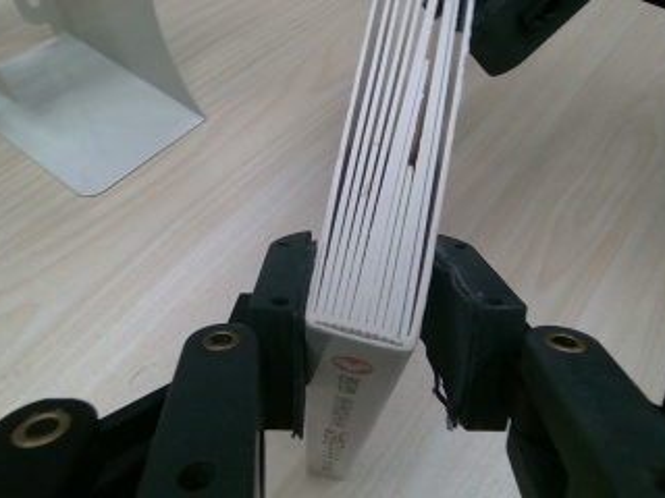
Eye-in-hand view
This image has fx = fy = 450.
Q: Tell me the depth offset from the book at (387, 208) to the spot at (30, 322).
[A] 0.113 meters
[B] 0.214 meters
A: A
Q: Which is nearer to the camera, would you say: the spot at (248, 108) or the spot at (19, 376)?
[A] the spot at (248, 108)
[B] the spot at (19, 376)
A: B
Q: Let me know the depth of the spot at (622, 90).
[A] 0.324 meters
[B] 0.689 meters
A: A
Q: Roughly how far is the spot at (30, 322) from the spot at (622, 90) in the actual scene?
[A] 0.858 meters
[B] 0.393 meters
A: B
